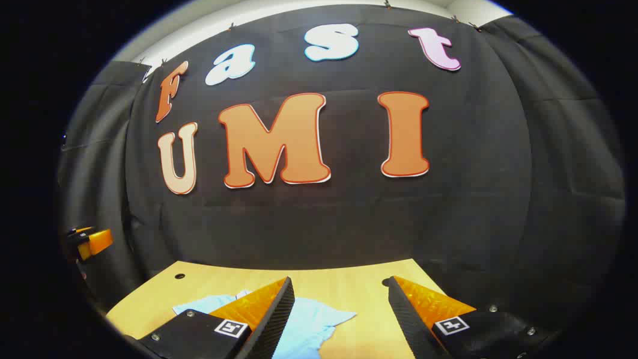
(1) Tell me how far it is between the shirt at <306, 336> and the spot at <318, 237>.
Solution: Roughly 357 millimetres in a straight line.
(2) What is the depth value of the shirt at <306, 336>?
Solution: The shirt at <306, 336> sits about 289 millimetres away.
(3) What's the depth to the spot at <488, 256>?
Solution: Roughly 433 millimetres.
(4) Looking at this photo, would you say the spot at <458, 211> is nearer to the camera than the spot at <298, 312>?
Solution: No.
